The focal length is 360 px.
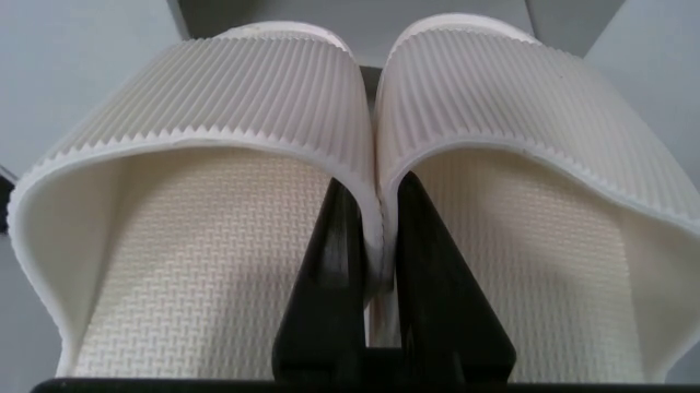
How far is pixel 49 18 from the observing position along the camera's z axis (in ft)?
0.692

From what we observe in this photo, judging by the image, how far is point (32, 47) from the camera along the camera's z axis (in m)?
0.226

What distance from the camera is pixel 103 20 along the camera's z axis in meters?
0.217

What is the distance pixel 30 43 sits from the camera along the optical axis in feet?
0.733

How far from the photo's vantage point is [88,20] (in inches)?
8.52

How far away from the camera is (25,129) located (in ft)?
0.945

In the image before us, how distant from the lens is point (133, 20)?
22.4 cm

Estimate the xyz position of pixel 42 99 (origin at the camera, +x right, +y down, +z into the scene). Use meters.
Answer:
(-0.227, -0.071, 0.263)

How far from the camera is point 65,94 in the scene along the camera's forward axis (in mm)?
259
